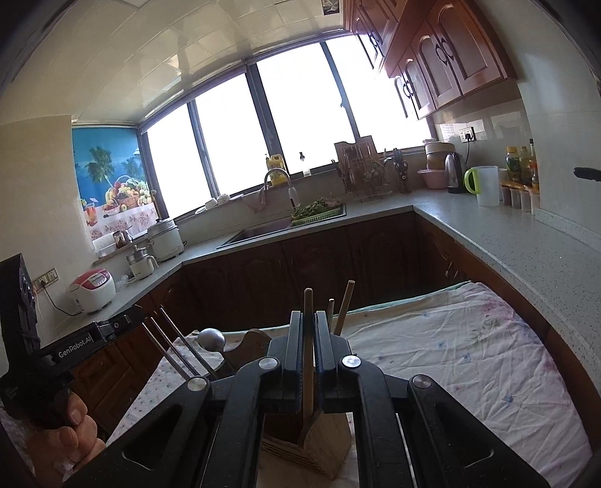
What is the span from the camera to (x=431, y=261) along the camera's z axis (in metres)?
0.930

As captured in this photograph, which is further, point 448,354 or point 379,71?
point 379,71

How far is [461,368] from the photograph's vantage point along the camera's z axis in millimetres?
257

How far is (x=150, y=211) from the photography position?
6.232 ft

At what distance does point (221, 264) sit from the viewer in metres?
1.329

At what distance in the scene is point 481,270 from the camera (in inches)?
18.54

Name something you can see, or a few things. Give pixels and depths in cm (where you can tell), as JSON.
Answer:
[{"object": "wooden utensil handle", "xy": [308, 300]}, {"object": "wooden utensil holder", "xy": [319, 446], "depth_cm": 14.7}, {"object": "metal spoon", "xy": [211, 340], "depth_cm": 25.3}]

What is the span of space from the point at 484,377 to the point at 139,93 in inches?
99.68

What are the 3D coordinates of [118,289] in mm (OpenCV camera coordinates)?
(-1256, 217, 1170)

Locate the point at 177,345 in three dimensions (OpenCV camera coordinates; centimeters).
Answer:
(-34.6, 23.8, 52.3)

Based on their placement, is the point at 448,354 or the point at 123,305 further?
the point at 123,305

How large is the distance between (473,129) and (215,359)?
1.625 m

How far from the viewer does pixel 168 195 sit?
2.027 m

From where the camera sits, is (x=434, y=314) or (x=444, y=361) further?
(x=434, y=314)

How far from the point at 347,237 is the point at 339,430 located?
3.386ft

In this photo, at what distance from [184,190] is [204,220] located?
1.549ft

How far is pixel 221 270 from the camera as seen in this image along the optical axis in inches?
52.90

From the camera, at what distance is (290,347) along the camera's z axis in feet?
0.297
